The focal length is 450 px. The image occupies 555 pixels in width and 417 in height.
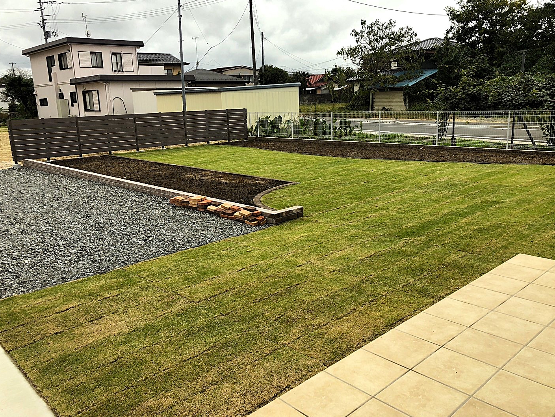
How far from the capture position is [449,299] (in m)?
4.14

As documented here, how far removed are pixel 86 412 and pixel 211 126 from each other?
17993 millimetres

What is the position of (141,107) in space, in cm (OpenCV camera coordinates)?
(-772, -573, 2544)

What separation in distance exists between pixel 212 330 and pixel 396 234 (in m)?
3.28

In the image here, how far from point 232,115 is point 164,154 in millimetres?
4913

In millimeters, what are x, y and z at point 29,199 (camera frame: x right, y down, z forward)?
(-5385, -207, 9714)

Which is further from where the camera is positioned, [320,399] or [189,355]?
[189,355]

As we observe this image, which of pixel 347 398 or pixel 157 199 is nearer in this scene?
pixel 347 398

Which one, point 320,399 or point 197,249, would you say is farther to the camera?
point 197,249

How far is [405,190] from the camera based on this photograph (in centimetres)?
893

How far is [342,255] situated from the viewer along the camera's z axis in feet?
17.9

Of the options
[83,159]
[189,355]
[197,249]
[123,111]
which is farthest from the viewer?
[123,111]

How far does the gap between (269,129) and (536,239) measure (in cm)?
1659

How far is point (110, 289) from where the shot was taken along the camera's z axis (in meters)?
4.73

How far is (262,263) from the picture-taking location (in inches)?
209

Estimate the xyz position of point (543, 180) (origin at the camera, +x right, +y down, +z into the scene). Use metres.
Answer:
(5.61, -0.58, 9.40)

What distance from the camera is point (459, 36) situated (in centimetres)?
3998

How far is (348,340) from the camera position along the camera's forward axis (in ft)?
11.6

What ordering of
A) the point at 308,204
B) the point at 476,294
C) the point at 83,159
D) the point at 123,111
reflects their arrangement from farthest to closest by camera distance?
1. the point at 123,111
2. the point at 83,159
3. the point at 308,204
4. the point at 476,294

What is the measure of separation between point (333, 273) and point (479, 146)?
11.7 m

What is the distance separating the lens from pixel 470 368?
3.06m

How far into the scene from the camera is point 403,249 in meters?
5.54

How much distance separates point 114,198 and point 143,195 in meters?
0.60
